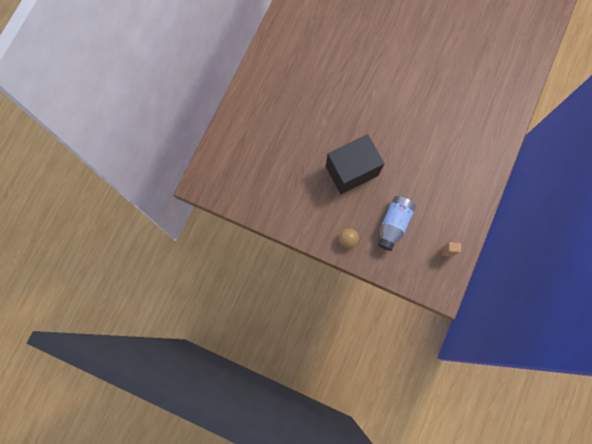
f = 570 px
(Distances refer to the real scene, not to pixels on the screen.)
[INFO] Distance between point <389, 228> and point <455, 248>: 13 centimetres
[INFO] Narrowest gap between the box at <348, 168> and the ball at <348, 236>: 8 centimetres
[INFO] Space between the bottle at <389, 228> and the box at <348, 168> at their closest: 6 centimetres
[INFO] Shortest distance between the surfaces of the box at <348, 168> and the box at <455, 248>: 19 centimetres
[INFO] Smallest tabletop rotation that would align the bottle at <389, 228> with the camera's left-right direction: 65°
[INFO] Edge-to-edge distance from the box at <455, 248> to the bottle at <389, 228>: 8 centimetres
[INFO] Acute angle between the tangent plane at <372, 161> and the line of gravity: 90°
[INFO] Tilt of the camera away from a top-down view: 12°
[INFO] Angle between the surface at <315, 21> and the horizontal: 0°
